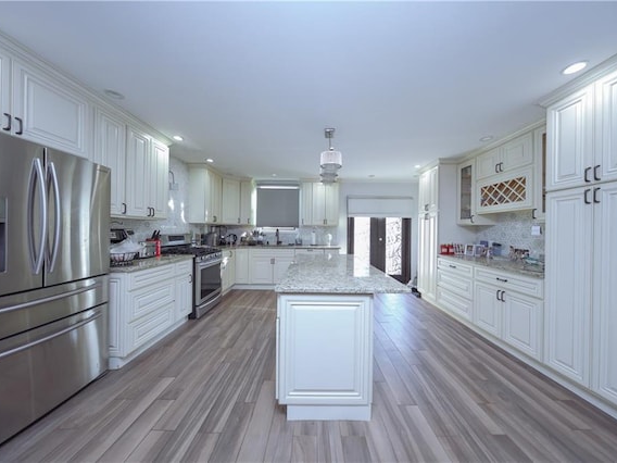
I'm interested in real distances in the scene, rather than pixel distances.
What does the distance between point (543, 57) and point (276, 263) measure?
4.68 metres

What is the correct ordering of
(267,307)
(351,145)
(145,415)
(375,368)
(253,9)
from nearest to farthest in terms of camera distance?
(253,9), (145,415), (375,368), (351,145), (267,307)

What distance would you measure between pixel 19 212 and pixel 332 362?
201 cm

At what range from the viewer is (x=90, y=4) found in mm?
1409

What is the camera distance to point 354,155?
3.96m

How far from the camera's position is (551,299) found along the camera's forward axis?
217 centimetres

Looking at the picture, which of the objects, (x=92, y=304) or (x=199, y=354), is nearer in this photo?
(x=92, y=304)

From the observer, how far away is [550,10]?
1.35 metres

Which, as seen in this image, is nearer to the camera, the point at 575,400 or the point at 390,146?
the point at 575,400

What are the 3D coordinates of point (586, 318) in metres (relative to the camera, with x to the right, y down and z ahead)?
(2.00, 0.63, 1.89)

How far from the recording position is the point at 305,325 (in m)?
1.71

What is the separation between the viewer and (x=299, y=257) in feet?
11.1

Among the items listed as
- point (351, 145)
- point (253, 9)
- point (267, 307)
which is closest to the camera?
point (253, 9)

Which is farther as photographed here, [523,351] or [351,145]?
[351,145]

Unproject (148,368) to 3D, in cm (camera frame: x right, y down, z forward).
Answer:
(-139, 120, 238)

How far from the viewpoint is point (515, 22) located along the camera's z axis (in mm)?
1421

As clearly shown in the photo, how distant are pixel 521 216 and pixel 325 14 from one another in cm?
337

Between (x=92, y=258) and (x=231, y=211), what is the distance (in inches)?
142

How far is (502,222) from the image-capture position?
3.65 meters

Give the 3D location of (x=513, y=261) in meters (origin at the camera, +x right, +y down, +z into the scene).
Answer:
(2.51, 0.37, 3.25)

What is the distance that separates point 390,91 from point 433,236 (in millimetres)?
2836

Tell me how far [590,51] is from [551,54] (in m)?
0.23

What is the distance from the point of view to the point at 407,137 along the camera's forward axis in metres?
3.18
